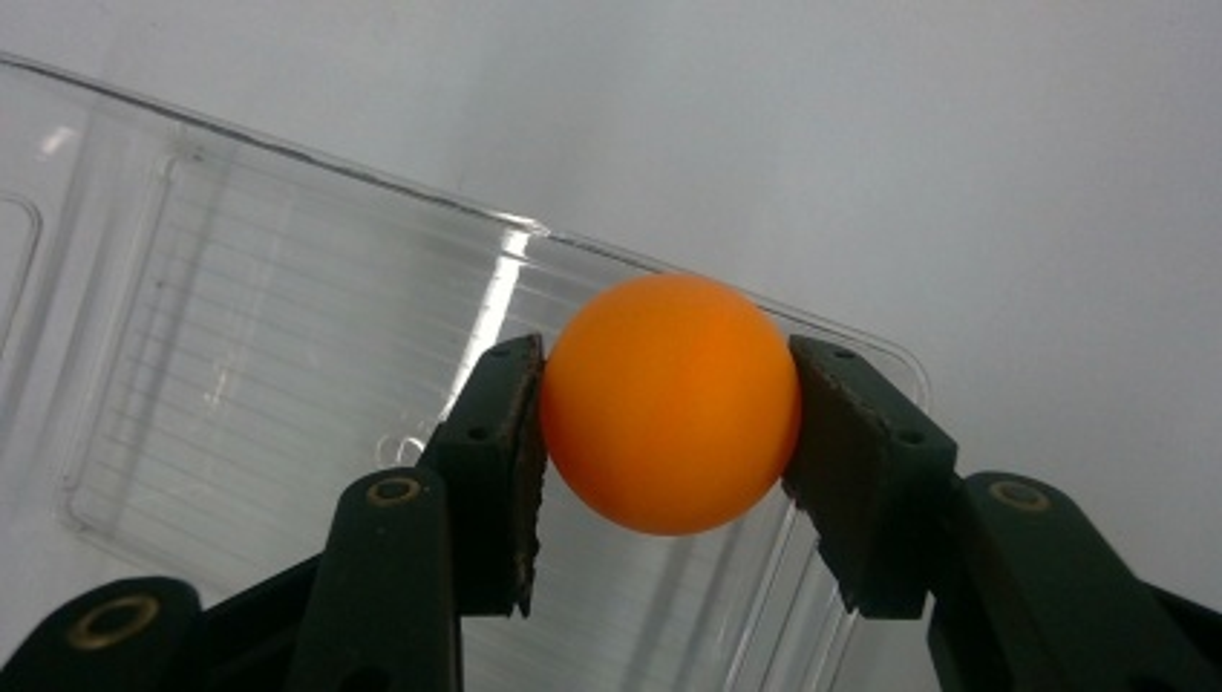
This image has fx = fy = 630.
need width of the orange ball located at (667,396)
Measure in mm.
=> 34 mm wide.
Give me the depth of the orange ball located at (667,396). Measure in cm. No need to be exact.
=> About 7 cm.
